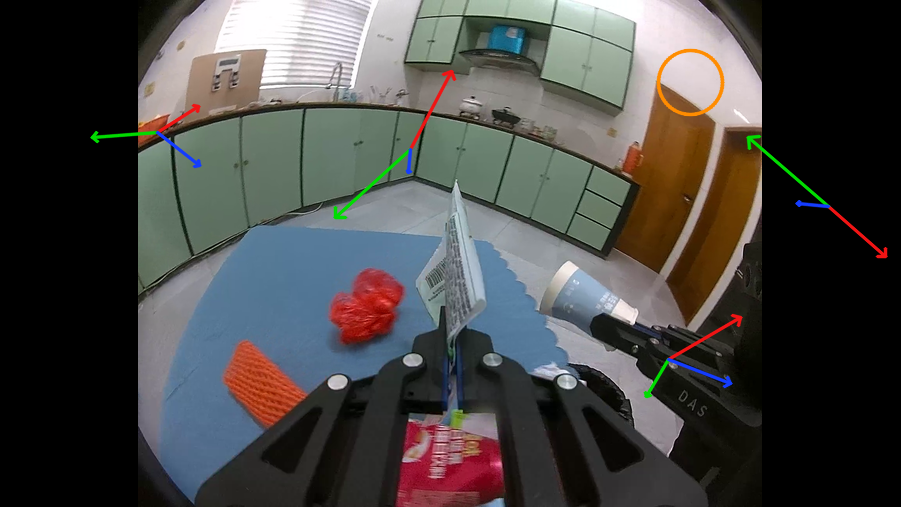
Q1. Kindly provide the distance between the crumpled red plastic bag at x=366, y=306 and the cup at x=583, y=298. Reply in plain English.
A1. It's about 22.0 centimeters.

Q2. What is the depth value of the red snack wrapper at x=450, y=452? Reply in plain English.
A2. 13.2 centimeters from the camera.

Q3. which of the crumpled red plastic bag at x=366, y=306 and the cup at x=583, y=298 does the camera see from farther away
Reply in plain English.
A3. It would be the crumpled red plastic bag.

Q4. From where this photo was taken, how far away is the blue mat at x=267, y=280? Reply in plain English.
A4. That's 28.8 centimeters.

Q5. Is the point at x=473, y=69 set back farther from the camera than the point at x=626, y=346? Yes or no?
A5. Yes.

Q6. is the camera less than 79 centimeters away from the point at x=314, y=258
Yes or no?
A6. Yes.

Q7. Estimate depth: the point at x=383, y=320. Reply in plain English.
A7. I'd estimate 26.2 centimeters.

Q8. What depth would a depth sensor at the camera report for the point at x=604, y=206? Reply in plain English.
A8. The point at x=604, y=206 sits about 169.6 centimeters away.

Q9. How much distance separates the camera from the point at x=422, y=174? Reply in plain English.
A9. The point at x=422, y=174 sits about 241.4 centimeters away.

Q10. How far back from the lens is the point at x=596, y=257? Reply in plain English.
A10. I'd estimate 186.3 centimeters.

